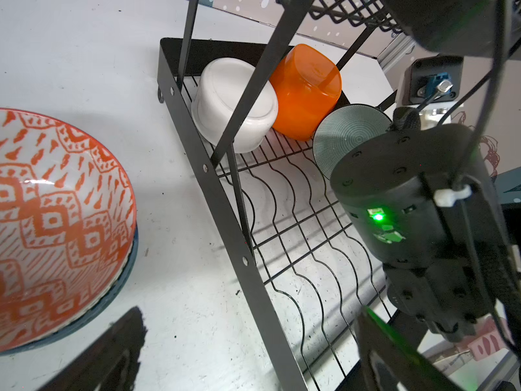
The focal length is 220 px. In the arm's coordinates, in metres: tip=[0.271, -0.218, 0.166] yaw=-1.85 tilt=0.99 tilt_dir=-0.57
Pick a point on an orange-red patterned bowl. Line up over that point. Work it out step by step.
Orange-red patterned bowl: at (21, 220)
Where the gripper would land: (183, 313)
Offset right in the image ~ -0.123 m
Offset up in the image ~ 0.055 m
Image right, in the arm's axes = (cos(yaw), sin(yaw)) = (cos(-1.85), sin(-1.85)) = (-0.276, -0.961)
Image up, in the arm's axes = (-sin(yaw), cos(yaw)) = (0.961, -0.276)
Move = offset right * image right + offset up * image up = -0.123 * (-0.276, -0.961) + 0.055 * (0.961, -0.276) = (0.087, 0.103) m
Goal = tip + move = (0.271, -0.218) + (0.087, 0.103) = (0.358, -0.115) m
Length of the move = sqrt(0.087**2 + 0.103**2) = 0.135 m
Lined up before the move (within 0.02 m)? 0.135 >= 0.02, so no
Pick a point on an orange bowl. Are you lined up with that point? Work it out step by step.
Orange bowl: at (305, 91)
Where the gripper would land: (183, 313)
Offset right in the image ~ 0.110 m
Offset up in the image ~ 0.237 m
Image right, in the arm's axes = (cos(yaw), sin(yaw)) = (cos(-1.85), sin(-1.85)) = (-0.276, -0.961)
Image up, in the arm's axes = (-sin(yaw), cos(yaw)) = (0.961, -0.276)
Move = offset right * image right + offset up * image up = 0.110 * (-0.276, -0.961) + 0.237 * (0.961, -0.276) = (0.197, -0.171) m
Goal = tip + move = (0.271, -0.218) + (0.197, -0.171) = (0.468, -0.389) m
Length of the move = sqrt(0.197**2 + (-0.171)**2) = 0.261 m
Lined up (within 0.02 m)? 0.261 >= 0.02, so no
